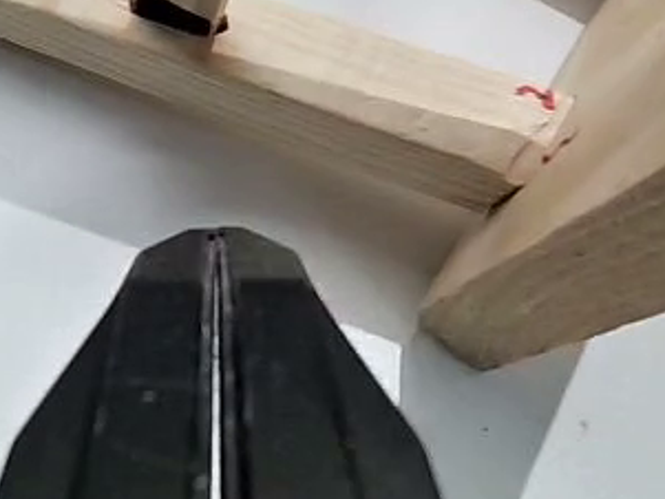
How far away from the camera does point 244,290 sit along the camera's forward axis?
73mm

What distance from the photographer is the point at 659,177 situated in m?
0.09

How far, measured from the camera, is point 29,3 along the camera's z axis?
0.14m

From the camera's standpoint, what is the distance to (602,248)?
0.346 ft

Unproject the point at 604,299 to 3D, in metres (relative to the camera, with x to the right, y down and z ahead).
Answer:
(0.043, 0.008, 0.117)

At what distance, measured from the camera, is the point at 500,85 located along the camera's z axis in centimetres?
16.2

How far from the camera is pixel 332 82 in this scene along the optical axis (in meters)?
0.15

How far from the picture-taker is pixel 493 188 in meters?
0.16

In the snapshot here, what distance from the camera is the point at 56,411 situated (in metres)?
0.06

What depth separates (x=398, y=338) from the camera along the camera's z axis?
17.8 centimetres

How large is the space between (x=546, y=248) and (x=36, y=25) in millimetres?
120

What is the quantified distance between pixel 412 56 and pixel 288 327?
0.11m

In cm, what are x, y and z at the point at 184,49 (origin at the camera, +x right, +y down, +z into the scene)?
(-3.3, -4.5, 14.6)

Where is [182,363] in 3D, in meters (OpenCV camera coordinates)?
(-0.015, 0.011, 0.064)
